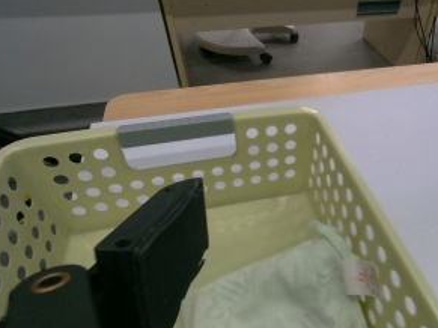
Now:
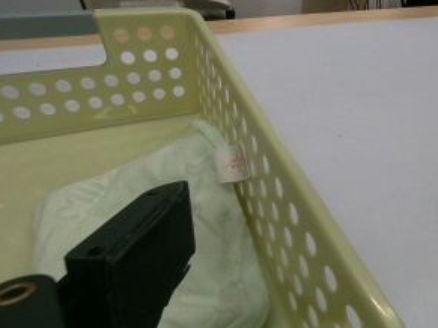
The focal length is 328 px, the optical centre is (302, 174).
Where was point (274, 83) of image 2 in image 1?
[370, 157]
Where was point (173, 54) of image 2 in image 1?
[292, 145]
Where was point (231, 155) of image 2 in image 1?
[358, 268]
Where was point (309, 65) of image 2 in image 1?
[401, 135]
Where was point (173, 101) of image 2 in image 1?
[284, 182]
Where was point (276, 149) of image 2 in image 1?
[429, 304]
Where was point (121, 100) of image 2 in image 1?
[241, 182]
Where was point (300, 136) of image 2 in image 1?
[401, 222]
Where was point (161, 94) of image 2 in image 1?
[275, 176]
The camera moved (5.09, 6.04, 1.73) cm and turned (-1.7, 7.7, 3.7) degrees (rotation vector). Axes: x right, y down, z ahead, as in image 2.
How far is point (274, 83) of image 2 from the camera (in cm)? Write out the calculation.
Same point in image 1: (370, 157)
Lens distortion: small
With the camera's turn undone = (370, 157) rotated by (1.7, -7.7, -3.7) degrees = (324, 145)
Shift in y = 145 − 83 = 62 px
Pixels from centre = 145 − 174 = -29 px
Depth = (focal length × move down − pixels from centre × move ahead) / shift = (328 × 6.04 − (-29) × 1.73) / 62 = (1981.12 − (-50.17)) / 62 = 2031.29 / 62 = 32.8 cm
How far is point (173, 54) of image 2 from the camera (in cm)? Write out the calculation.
Same point in image 1: (292, 145)
Lens distortion: small
With the camera's turn undone = (292, 145) rotated by (1.7, -7.7, -3.7) degrees = (245, 137)
Shift in y = 137 − 54 = 83 px
Pixels from centre = 137 − 174 = -37 px
Depth = (focal length × move down − pixels from centre × move ahead) / shift = (328 × 6.04 − (-37) × 1.73) / 83 = (1981.12 − (-64.01)) / 83 = 2045.13 / 83 = 24.6 cm
